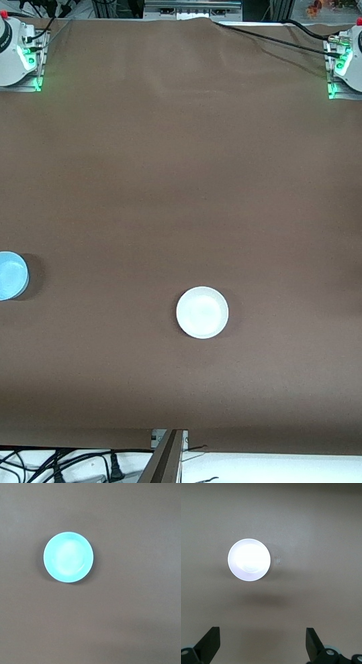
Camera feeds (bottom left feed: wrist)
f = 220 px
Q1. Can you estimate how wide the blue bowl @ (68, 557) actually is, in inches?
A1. 4.9 in or so.

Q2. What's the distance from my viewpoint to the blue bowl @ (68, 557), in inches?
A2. The camera is 22.3 in from the blue bowl @ (68, 557).

